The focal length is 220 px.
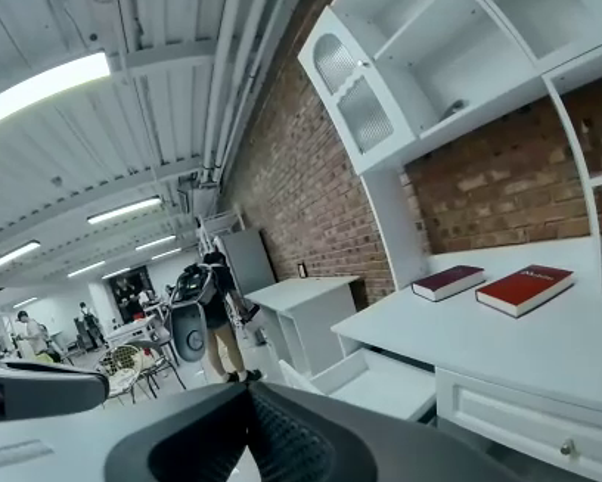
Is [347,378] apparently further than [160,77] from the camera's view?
No

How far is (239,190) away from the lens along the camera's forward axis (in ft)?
10.29

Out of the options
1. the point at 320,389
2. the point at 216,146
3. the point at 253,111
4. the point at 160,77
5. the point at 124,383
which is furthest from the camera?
the point at 216,146

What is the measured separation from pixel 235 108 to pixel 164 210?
103.55 inches

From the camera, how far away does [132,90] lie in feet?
4.76

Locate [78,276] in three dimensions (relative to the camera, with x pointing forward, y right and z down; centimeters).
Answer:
(290.0, -419.3, 54.6)

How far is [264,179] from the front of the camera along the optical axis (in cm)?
237.4

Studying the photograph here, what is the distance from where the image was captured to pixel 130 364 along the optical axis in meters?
1.46

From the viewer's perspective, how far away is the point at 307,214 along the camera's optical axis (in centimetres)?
189.5

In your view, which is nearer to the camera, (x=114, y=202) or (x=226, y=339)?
(x=226, y=339)

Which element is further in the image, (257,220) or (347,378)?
(257,220)

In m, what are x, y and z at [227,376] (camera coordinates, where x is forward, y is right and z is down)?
(1.680, -0.615, 1.215)

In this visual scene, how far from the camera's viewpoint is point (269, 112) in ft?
6.14

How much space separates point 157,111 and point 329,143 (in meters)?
1.82

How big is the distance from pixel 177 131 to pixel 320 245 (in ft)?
7.11

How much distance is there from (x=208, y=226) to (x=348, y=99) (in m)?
2.95

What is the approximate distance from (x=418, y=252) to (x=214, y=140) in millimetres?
2421

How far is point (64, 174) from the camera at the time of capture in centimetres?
172.3

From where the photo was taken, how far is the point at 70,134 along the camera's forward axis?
1373 millimetres

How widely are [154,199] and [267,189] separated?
190.7cm

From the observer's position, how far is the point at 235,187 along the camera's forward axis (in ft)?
10.68

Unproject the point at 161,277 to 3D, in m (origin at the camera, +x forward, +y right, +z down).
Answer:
(3.386, -2.448, 0.612)

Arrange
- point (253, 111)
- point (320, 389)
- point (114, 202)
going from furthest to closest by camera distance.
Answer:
1. point (114, 202)
2. point (253, 111)
3. point (320, 389)
